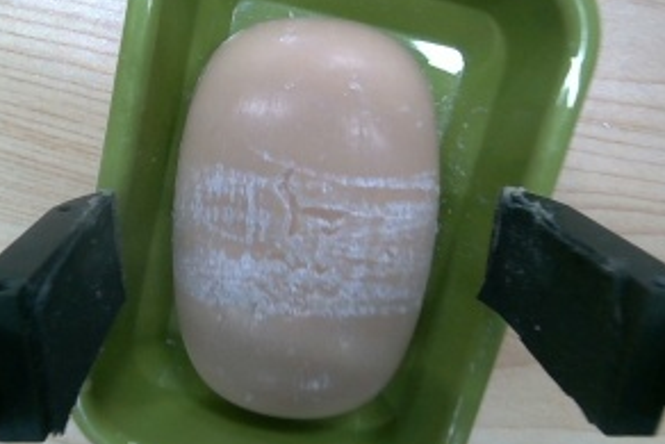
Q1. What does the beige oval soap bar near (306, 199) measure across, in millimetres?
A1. About 44 millimetres

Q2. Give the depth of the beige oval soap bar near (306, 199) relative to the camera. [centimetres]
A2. About 7.9 centimetres

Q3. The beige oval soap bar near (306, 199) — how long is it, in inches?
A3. About 2.7 inches

